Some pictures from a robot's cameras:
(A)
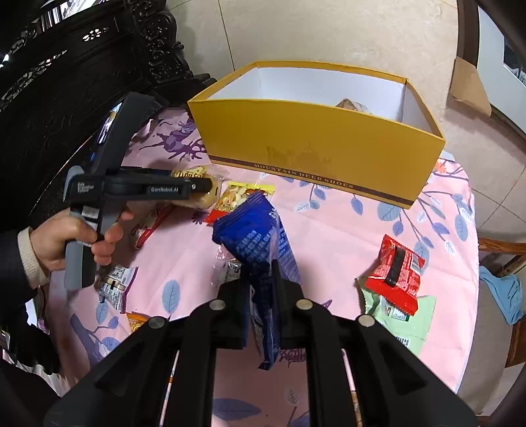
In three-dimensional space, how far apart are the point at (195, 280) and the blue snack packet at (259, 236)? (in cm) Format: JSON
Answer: {"value_cm": 15.3}
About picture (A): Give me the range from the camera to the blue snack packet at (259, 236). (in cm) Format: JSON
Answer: {"value_cm": 9.7}
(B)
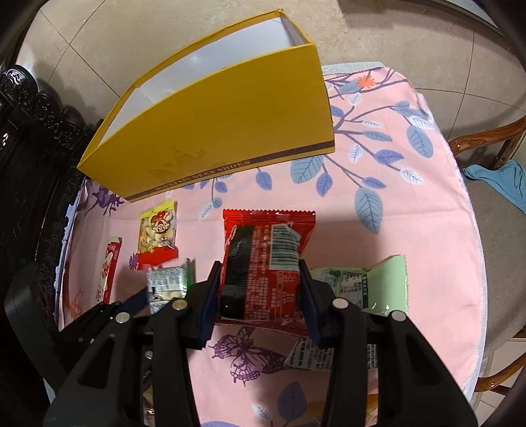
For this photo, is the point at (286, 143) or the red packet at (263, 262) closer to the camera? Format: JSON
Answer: {"value": "red packet at (263, 262)"}
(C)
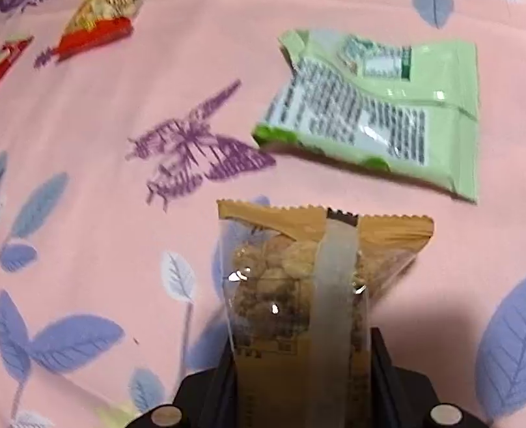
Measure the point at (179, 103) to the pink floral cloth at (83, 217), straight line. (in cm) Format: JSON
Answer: {"value_cm": 7.8}
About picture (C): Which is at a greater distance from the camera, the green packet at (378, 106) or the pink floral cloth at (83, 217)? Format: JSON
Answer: {"value": "pink floral cloth"}
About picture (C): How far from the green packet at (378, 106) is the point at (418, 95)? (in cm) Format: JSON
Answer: {"value_cm": 2.2}
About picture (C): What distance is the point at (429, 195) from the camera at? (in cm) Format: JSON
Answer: {"value_cm": 15.0}
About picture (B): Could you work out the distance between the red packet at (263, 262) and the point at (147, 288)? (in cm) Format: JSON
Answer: {"value_cm": 15.2}
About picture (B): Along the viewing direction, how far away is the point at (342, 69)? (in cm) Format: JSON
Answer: {"value_cm": 25.2}
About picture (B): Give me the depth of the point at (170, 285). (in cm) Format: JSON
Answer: {"value_cm": 17.6}
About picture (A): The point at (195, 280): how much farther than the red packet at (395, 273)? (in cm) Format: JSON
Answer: {"value_cm": 6.2}
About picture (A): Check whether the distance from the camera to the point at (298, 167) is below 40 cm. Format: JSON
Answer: {"value": true}
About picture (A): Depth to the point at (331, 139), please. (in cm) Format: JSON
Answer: {"value_cm": 20.1}
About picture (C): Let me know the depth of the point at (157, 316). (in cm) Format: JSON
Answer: {"value_cm": 15.6}
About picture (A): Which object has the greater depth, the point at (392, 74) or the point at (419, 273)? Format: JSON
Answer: {"value": "point at (392, 74)"}
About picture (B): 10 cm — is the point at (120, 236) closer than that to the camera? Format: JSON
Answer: {"value": false}
